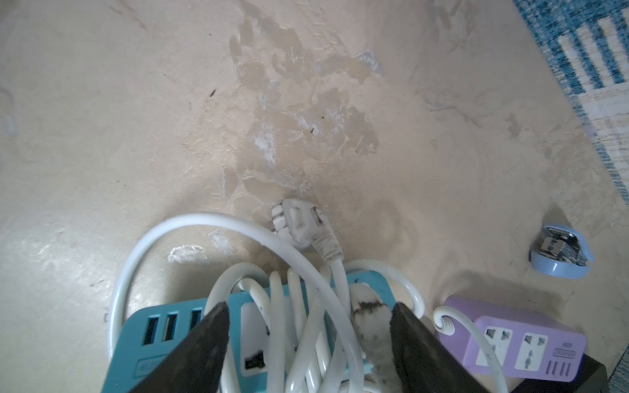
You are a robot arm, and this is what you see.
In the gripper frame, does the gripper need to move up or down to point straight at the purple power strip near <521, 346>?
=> down
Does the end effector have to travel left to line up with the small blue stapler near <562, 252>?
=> no
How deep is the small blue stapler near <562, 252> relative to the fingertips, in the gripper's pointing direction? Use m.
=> 0.115m
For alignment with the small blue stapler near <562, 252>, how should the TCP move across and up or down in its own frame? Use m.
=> right by 0.252m, down by 0.060m
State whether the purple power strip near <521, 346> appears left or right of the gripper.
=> right
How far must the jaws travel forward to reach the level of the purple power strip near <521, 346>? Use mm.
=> 65mm
